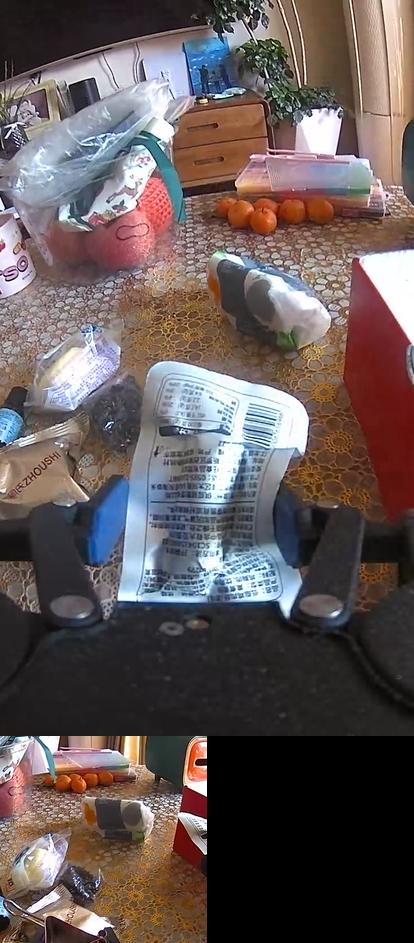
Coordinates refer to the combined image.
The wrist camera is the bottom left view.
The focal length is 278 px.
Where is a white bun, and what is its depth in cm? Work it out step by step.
Pixel: (41, 861)
Edge pixels: (30, 891), (46, 833)
Apparent size = √((46 − 30)² + (891 − 833)²) = 60 px
Actual size ≈ 7.5 cm
Depth = focal length × actual size ÷ apparent size = 278 × 7.5 ÷ 60 = 34.8 cm
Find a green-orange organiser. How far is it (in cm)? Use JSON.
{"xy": [188, 757], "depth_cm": 53.6}
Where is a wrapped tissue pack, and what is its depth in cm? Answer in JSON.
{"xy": [118, 817], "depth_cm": 41.1}
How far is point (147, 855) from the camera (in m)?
0.409
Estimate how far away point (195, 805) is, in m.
0.347
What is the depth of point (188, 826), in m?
0.231
